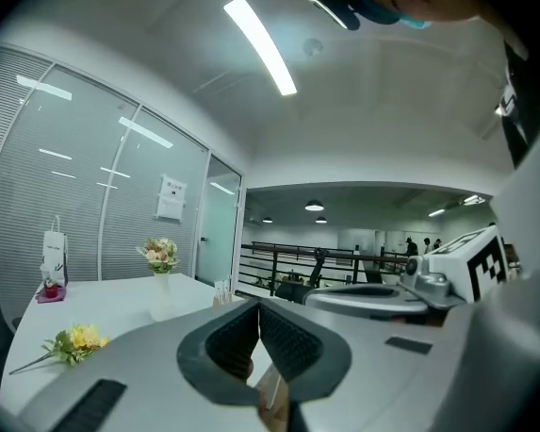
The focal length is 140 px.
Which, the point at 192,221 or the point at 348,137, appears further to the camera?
the point at 348,137

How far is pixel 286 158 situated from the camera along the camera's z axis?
2713mm

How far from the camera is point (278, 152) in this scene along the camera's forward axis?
2800mm

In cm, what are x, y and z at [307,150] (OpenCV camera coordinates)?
(71.9, -123.9, 255.9)

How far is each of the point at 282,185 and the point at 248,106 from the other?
1.783 meters

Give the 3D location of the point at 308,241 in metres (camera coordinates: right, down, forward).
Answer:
(1.722, 1.135, 6.158)

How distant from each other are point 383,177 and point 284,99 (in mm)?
2224

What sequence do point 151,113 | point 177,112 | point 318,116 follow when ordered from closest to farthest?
point 151,113 < point 177,112 < point 318,116

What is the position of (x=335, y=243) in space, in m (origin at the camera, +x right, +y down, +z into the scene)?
(2.877, 1.191, 5.950)

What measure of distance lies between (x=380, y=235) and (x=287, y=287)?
613.6cm

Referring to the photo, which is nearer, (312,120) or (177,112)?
(177,112)

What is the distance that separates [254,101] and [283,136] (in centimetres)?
89.9

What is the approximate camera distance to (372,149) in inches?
81.83

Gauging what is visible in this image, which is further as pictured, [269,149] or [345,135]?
[269,149]

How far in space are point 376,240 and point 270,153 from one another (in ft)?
19.684

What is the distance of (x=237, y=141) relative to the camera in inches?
103.75

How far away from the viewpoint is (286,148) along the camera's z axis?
108.08 inches

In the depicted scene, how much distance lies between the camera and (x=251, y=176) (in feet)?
9.719

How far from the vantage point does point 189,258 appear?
5.569ft

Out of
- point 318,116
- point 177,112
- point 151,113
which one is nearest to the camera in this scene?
point 151,113

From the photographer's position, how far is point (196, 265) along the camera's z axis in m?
2.860

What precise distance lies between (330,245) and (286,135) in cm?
494.2

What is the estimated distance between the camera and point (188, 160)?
5.513 feet
